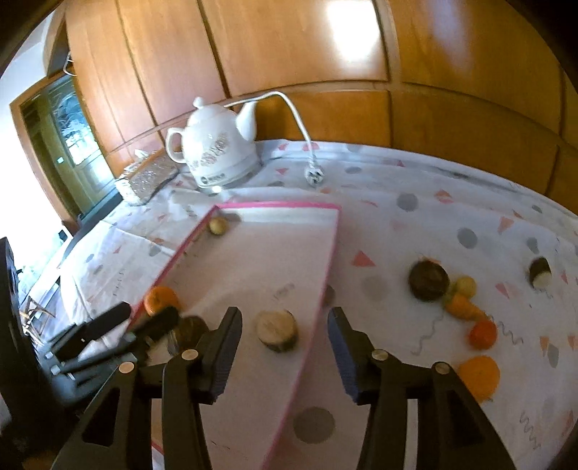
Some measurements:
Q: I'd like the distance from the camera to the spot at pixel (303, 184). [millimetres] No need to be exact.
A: 359 mm.
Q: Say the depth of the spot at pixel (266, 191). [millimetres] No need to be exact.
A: 337 mm.
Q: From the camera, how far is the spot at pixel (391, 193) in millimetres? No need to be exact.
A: 272 mm.
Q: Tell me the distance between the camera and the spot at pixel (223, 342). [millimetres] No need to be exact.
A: 86 mm.
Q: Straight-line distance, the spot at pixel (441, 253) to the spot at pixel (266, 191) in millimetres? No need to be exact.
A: 264 mm.
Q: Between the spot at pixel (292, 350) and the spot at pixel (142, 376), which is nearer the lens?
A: The spot at pixel (142, 376).
